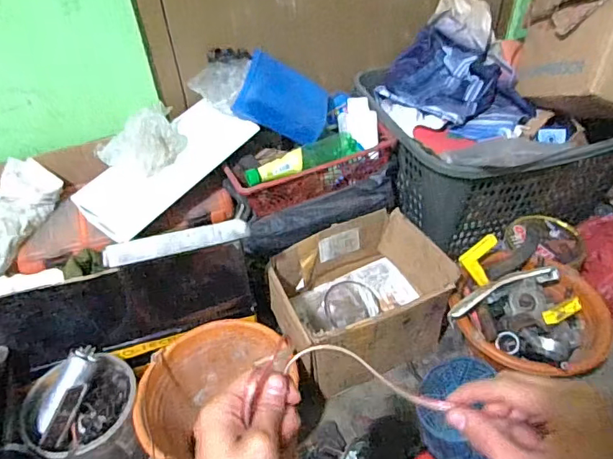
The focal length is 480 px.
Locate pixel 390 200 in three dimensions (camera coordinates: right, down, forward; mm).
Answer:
(170, -59, 969)

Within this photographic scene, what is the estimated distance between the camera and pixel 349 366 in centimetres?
84.7

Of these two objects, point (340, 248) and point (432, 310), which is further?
point (340, 248)

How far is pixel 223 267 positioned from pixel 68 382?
299 millimetres

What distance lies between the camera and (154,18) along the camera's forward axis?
885 mm

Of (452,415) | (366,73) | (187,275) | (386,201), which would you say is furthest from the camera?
(366,73)

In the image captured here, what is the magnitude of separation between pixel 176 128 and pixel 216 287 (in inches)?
13.19

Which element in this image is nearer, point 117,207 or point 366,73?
point 117,207

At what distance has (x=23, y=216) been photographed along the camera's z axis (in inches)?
34.30

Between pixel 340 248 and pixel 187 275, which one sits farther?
pixel 340 248

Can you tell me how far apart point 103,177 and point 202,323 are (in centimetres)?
31.6

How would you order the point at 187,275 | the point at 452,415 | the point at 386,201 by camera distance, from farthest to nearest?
the point at 386,201 → the point at 187,275 → the point at 452,415

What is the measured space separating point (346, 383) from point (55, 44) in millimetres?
789

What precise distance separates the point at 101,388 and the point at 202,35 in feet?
2.186

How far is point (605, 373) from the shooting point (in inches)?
35.68

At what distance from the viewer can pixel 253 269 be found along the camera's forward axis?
92.5cm

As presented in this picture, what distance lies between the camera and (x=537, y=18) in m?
1.016

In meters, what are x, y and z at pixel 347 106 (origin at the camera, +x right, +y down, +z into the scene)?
(0.087, -0.260, 1.024)

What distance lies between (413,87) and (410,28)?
0.140 meters

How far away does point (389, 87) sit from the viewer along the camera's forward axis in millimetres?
1081

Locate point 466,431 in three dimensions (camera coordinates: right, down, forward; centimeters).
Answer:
(10.6, 13.4, 31.9)

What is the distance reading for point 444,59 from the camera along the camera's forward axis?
1093mm

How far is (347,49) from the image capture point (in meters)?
1.075
